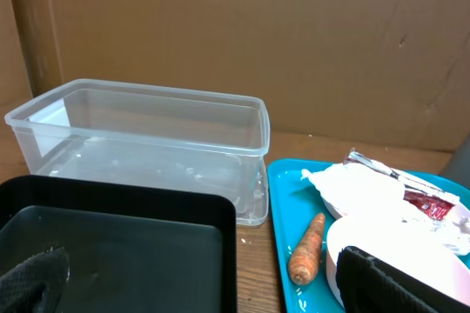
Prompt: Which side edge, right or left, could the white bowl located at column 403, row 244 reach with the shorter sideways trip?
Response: right

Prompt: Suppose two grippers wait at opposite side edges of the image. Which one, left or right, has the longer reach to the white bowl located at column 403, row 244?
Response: left

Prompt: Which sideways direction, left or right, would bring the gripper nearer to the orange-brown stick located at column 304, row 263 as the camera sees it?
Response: right

